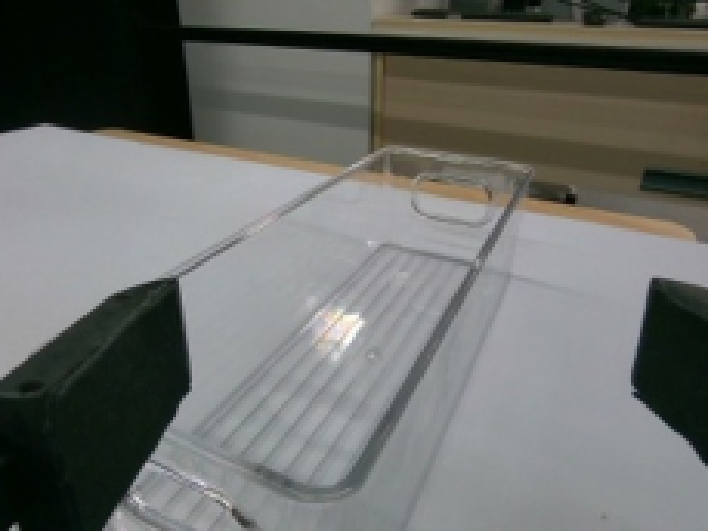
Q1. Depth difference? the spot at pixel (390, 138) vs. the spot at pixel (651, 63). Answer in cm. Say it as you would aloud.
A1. sixty-seven centimetres

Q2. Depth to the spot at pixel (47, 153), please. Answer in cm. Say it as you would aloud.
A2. fifty-six centimetres

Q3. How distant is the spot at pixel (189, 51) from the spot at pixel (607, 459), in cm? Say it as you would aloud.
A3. one hundred ninety-one centimetres

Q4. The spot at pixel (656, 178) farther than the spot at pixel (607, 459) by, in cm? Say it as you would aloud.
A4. one hundred seven centimetres

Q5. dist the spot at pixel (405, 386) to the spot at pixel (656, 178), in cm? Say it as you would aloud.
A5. one hundred forty-one centimetres

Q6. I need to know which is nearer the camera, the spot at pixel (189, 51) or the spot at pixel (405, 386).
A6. the spot at pixel (405, 386)

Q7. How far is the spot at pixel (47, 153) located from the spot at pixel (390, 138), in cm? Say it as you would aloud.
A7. one hundred fifteen centimetres

